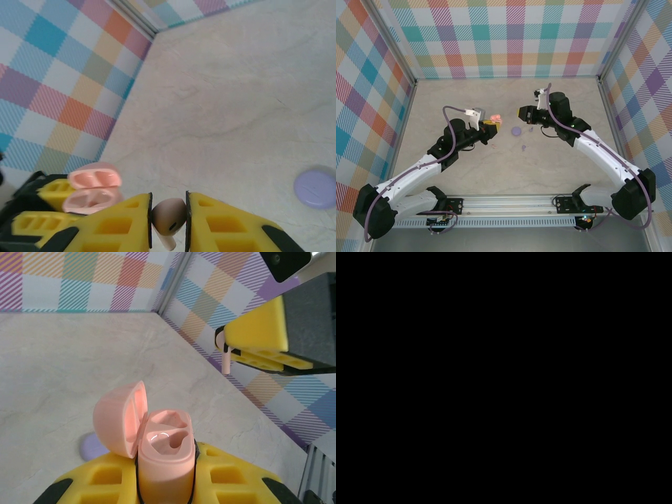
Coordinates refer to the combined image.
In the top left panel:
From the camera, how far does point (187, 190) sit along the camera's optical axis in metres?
0.412

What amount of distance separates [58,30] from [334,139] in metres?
0.727

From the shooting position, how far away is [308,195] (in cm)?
26.1

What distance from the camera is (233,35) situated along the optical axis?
49.4cm

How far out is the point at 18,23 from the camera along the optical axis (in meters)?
0.559

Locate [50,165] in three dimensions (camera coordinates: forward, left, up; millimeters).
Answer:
(660, 372, -124)

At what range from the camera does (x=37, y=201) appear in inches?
7.33

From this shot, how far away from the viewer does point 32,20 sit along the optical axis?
1.901 ft

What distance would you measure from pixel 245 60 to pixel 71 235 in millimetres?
465

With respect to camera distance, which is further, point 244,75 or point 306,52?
point 244,75

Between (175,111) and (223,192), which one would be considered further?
(175,111)

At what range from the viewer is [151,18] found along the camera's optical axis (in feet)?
2.499

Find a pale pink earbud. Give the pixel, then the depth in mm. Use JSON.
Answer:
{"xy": [169, 215], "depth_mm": 85}

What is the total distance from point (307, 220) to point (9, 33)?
0.767 metres

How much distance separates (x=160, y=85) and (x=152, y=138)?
17.4 centimetres

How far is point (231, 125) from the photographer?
402 millimetres

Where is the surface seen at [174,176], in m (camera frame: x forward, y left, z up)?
(0.450, -0.021, -0.108)

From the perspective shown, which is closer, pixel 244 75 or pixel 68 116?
pixel 244 75
